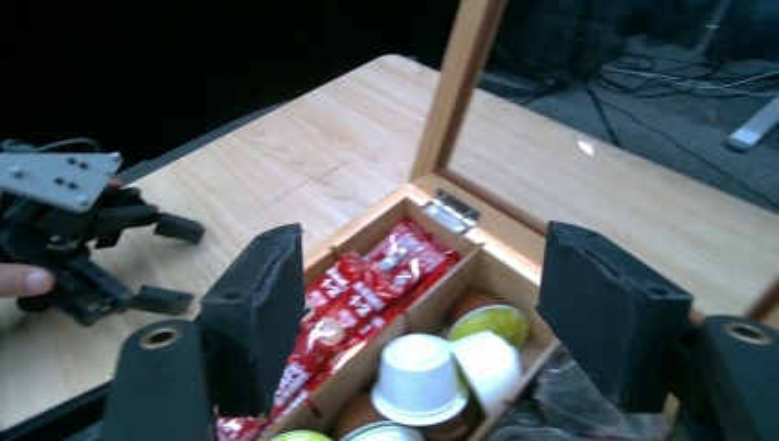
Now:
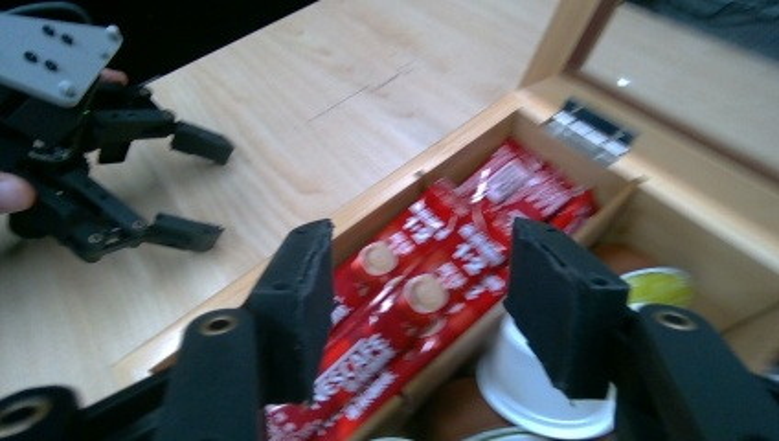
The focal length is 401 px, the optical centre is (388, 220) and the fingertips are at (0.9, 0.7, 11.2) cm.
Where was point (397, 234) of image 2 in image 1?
[316, 291]
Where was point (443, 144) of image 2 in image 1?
[351, 224]
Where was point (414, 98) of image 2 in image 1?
[350, 184]
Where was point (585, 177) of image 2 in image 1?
[453, 243]
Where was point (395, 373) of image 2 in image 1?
[309, 391]
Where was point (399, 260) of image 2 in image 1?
[317, 310]
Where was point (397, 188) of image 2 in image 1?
[317, 257]
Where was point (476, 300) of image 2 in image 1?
[366, 334]
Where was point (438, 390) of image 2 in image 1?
[345, 403]
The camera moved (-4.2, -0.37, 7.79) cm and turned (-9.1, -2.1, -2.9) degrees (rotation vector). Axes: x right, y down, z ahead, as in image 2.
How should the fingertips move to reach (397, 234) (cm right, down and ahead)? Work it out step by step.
Match in image 1: (316, 291)
Lens distortion: small
With the camera's turn undone = (316, 291) rotated by (9.1, 2.1, 2.9) degrees = (330, 223)
Disparity in x = 330 - 397 = -67 px
Pixels from centre = 330 - 388 = -58 px
Depth = (focal length * move right - pixels from centre * move ahead) / disparity = (401 * (-4.2) - (-58) * 7.79) / (-67) = (-1684.2 - (-451.82)) / (-67) = -1232.38 / (-67) = 18.4 cm
Right of the camera = (x - centre x) * depth / focal length = (397 - 388) * 18.4 / 401 = 0.4 cm
Down from the camera = (y - centre y) * depth / focal length = (234 - 220) * 18.4 / 401 = 0.6 cm
Offset = (right, down, depth) - fingertips = (0.4, 0.6, 18.4) - (0.9, 0.7, 11.2) = (-0.5, -0.1, 7.2) cm
Would closing now pinch that exact spot? no
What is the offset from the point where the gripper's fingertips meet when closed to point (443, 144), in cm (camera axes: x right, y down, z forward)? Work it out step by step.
Match in image 1: (351, 224)
Lens distortion: small
With the camera's turn undone = (351, 224) rotated by (9.1, 2.1, 2.9) degrees = (367, 158)
Disparity in x = 367 - 443 = -76 px
Pixels from centre = 367 - 388 = -21 px
Depth = (focal length * move right - pixels from centre * move ahead) / disparity = (401 * (-4.2) - (-21) * 7.79) / (-76) = (-1684.2 - (-163.59)) / (-76) = -1520.61 / (-76) = 20.0 cm
Right of the camera = (x - centre x) * depth / focal length = (443 - 388) * 20.0 / 401 = 2.7 cm
Down from the camera = (y - centre y) * depth / focal length = (144 - 220) * 20.0 / 401 = -3.8 cm
Offset = (right, down, depth) - fingertips = (2.7, -3.8, 20.0) - (0.9, 0.7, 11.2) = (1.8, -4.5, 8.8) cm
Would closing now pinch that exact spot? no
